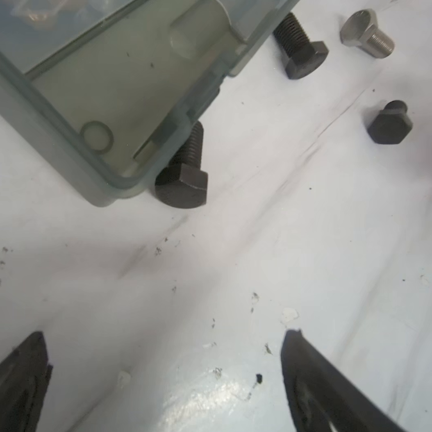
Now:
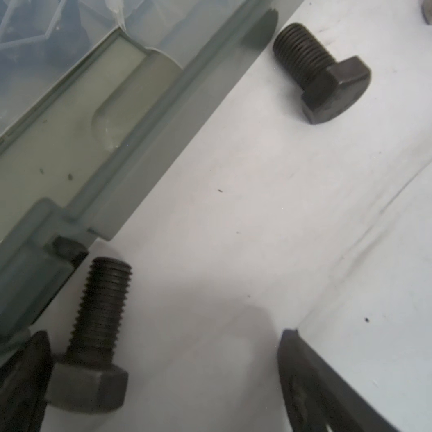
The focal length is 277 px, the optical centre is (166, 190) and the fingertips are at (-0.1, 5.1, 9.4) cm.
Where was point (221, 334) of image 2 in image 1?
[244, 185]
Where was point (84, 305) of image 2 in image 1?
[186, 142]
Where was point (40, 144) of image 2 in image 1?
[128, 35]
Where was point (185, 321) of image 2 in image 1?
[225, 174]
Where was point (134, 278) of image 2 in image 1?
[204, 136]
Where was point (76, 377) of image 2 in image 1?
[193, 170]
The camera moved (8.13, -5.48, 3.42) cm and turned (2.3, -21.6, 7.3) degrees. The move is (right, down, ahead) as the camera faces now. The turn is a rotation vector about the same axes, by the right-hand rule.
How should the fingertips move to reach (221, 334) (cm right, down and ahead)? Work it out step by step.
Same point in image 1: (244, 185)
Lens distortion: small
Without the rotation = (244, 185) rotated by (-2.3, 21.6, -7.3) degrees = (376, 177)
Disparity in y = 177 - 334 = -157 px
Pixels from centre = 177 - 190 = -13 px
Depth = (focal length * move down - pixels from centre * move ahead) / disparity = (277 * (-5.48) - (-13) * 3.42) / (-157) = (-1517.96 - (-44.46)) / (-157) = -1473.5 / (-157) = 9.4 cm
Right of the camera: about 1.9 cm
Down from the camera: about 4.6 cm
From the fingertips = (right, down, depth) - fingertips = (1.9, 4.6, 9.4) - (-0.1, 5.1, 9.4) = (2.0, -0.5, 0.0) cm
Between the fingers? yes
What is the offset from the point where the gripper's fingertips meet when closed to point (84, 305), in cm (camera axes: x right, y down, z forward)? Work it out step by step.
Same point in image 1: (186, 142)
Lens distortion: small
Without the rotation = (186, 142) rotated by (-2.3, 21.6, -7.3) degrees = (292, 140)
Disparity in x = 292 - 84 = 208 px
Pixels from centre = 292 - 166 = 126 px
Depth = (focal length * move right - pixels from centre * move ahead) / disparity = (277 * 8.13 - 126 * 3.42) / 208 = (2252.01 - 430.92) / 208 = 1821.09 / 208 = 8.8 cm
Right of the camera: about -2.6 cm
Down from the camera: about 3.4 cm
From the fingertips = (right, down, depth) - fingertips = (-2.6, 3.4, 8.8) - (-0.1, 5.1, 9.4) = (-2.5, -1.7, -0.6) cm
Between the fingers? maybe
